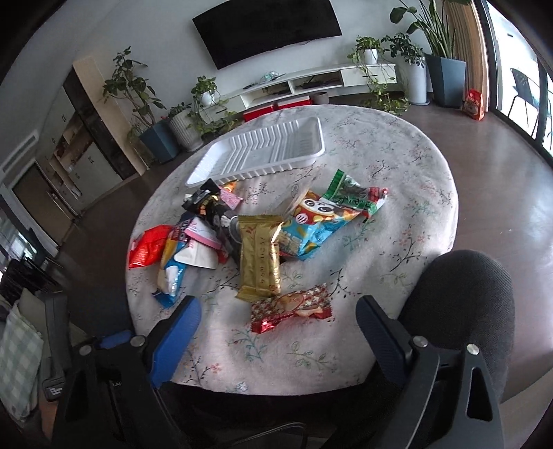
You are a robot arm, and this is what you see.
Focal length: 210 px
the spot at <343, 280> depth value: 20 cm
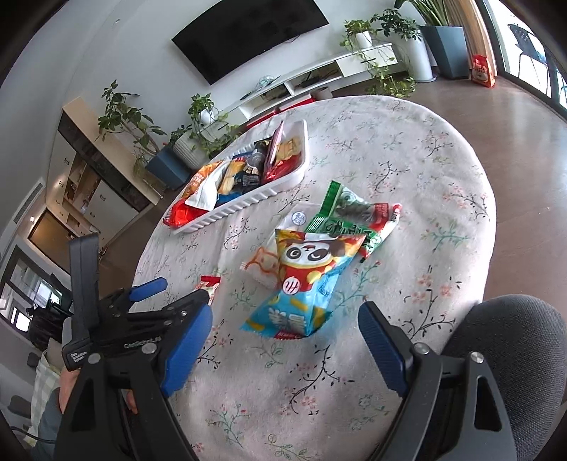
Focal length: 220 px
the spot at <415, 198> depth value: 18 cm
